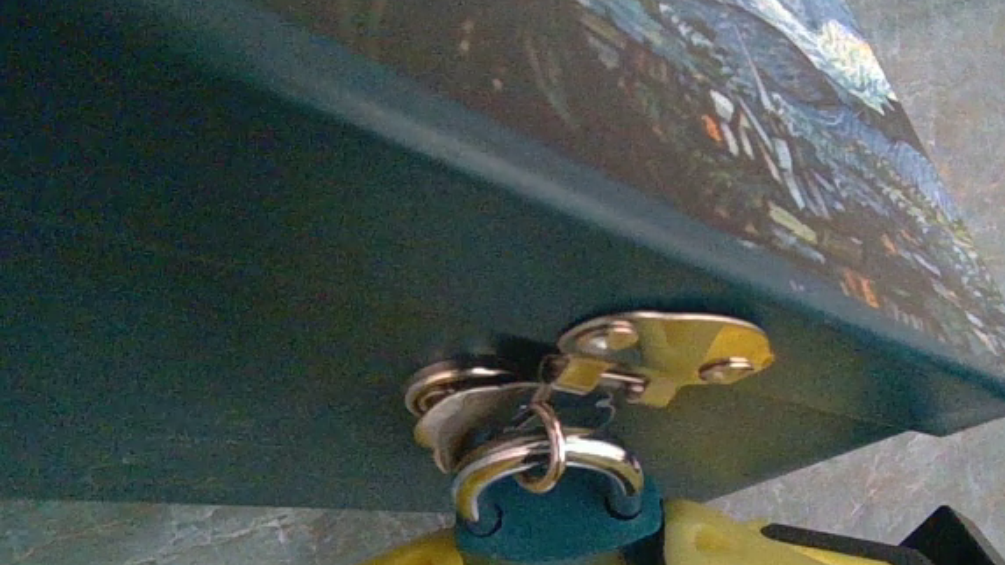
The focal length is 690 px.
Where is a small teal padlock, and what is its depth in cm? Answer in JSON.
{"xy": [574, 548], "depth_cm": 7.7}
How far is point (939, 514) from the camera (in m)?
0.161
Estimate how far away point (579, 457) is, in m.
0.074
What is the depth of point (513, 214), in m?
0.045
